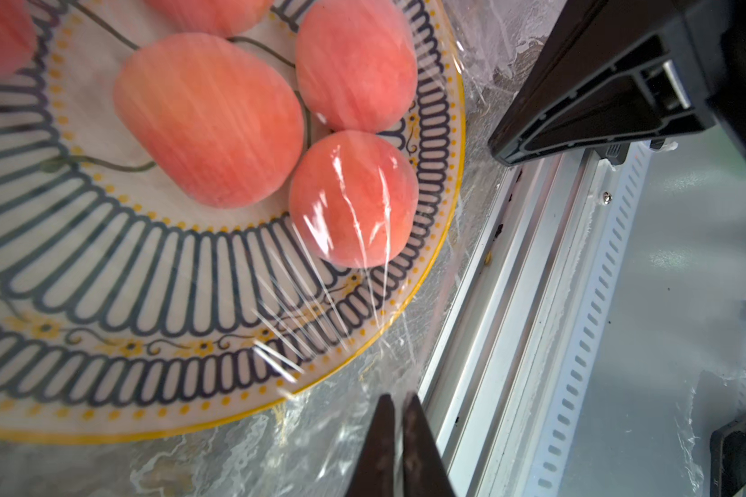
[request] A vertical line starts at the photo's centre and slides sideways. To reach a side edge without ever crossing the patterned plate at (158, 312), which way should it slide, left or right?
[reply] Right
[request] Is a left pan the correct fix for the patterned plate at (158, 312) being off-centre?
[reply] Yes
